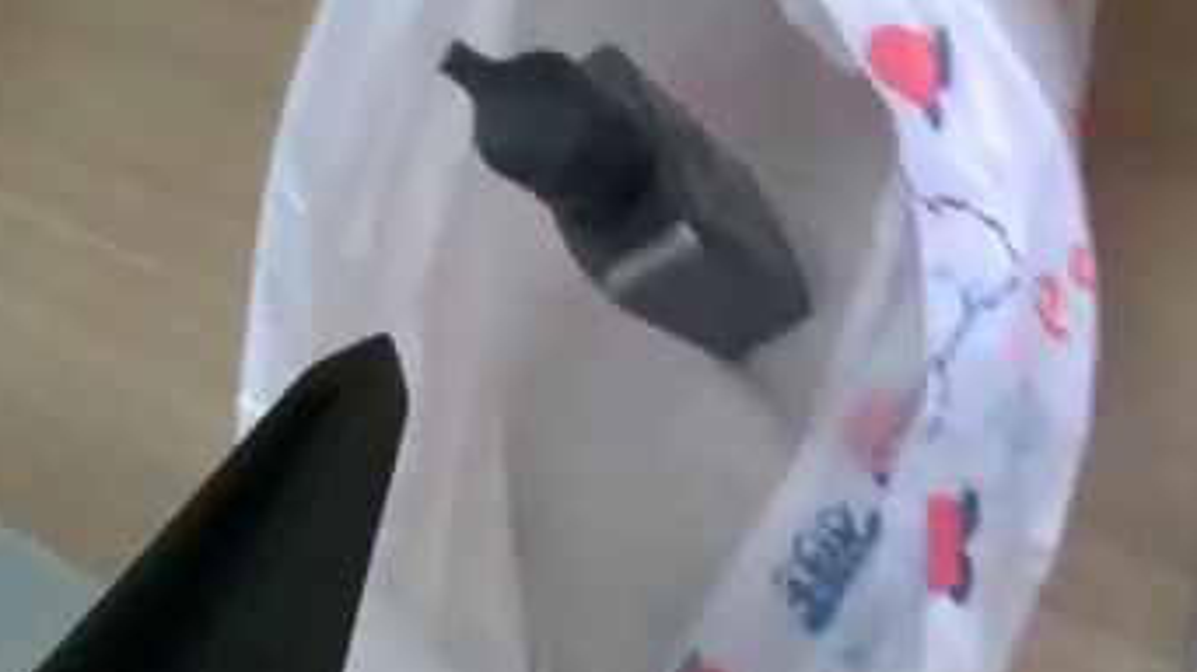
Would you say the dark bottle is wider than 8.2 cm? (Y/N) N
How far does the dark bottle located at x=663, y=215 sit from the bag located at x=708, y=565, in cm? 13.1 cm
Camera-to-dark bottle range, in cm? 28.6 cm
